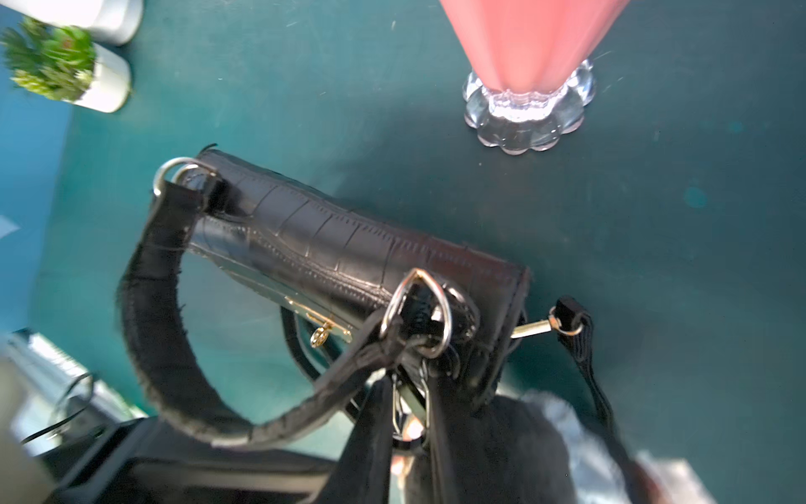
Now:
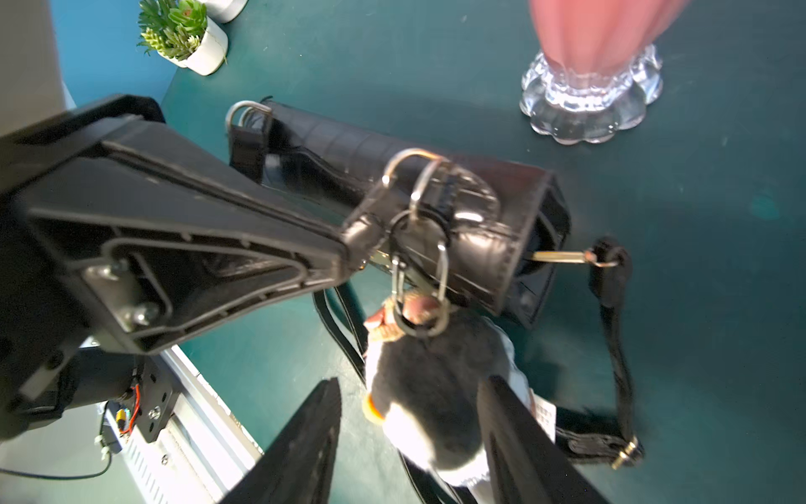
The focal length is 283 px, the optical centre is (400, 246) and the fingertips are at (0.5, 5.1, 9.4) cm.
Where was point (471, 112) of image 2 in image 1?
[416, 128]
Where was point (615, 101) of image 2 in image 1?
[555, 107]
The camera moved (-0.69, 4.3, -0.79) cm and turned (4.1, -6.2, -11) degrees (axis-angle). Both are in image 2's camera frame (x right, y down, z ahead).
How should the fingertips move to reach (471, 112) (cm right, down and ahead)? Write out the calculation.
Match in image 1: (416, 128)
Lens distortion: small
Without the rotation = (416, 128) rotated by (-4.1, 6.2, 11) degrees = (466, 157)
Disparity in y = 157 − 112 = 45 px
Pixels from centre = 157 − 246 = -89 px
Depth = (focal length × move down − pixels from centre × move ahead) ÷ disparity = (283 × 4.3 − (-89) × (-0.79)) ÷ 45 = (1216.9 − 70.31) ÷ 45 = 1146.59 ÷ 45 = 25.5 cm
Right of the camera ≈ 6.4 cm
Down from the camera ≈ -11.3 cm
Offset = (right, down, depth) − fingertips = (6.4, -11.3, 25.5) − (0.5, 5.1, 9.4) = (5.9, -16.4, 16.1) cm
Between the fingers? no
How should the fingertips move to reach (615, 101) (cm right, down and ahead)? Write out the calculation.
Match in image 1: (555, 107)
Lens distortion: small
Without the rotation = (555, 107) rotated by (-4.1, 6.2, 11) degrees = (616, 158)
Disparity in y = 158 − 101 = 57 px
Pixels from centre = 158 − 246 = -88 px
Depth = (focal length × move down − pixels from centre × move ahead) ÷ disparity = (283 × 4.3 − (-88) × (-0.79)) ÷ 57 = (1216.9 − 69.52) ÷ 57 = 1147.38 ÷ 57 = 20.1 cm
Right of the camera ≈ 15.3 cm
Down from the camera ≈ -9.6 cm
Offset = (right, down, depth) − fingertips = (15.3, -9.6, 20.1) − (0.5, 5.1, 9.4) = (14.8, -14.7, 10.7) cm
Between the fingers? no
